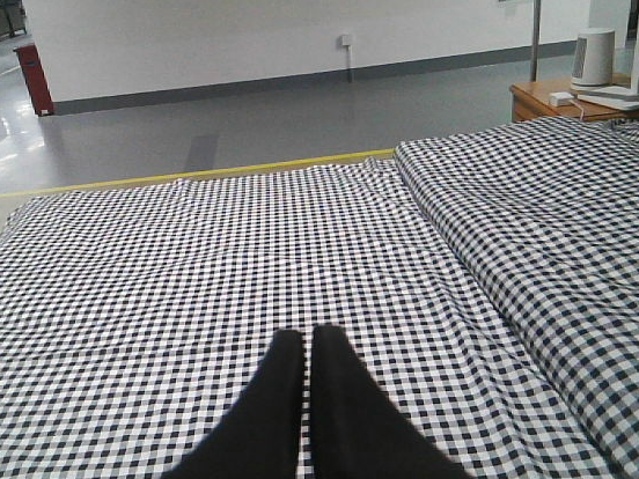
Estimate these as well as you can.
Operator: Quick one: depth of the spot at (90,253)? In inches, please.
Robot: 47.2 in
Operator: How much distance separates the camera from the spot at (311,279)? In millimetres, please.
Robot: 1019 mm
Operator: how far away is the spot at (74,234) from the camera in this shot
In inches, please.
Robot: 51.0 in
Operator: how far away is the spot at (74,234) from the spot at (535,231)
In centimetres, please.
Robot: 97.3 cm
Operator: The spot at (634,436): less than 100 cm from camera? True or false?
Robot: true
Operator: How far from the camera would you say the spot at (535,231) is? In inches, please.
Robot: 37.2 in
